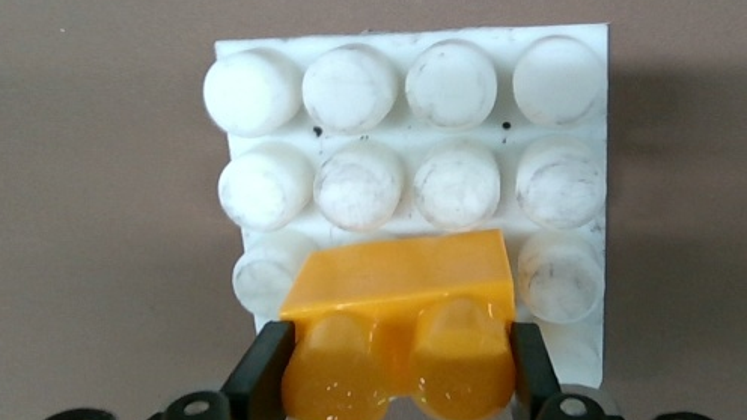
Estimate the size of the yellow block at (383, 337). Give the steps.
Physical size ≈ 5.5 cm
Opposite edges: (297, 347), (509, 323)
Size in pixels = √((509 − 297)² + (347 − 323)²) = 213 px
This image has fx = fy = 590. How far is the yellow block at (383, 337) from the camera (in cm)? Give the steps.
Distance from the camera = focal length × physical size ÷ size in pixels = 590 × 5.5 ÷ 213 = 15.2 cm
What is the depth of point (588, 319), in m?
0.20
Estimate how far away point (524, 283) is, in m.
0.19
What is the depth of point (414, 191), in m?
0.19
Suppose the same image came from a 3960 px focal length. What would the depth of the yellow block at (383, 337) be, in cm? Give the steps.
Distance from the camera = focal length × physical size ÷ size in pixels = 3960 × 5.5 ÷ 213 = 102.3 cm
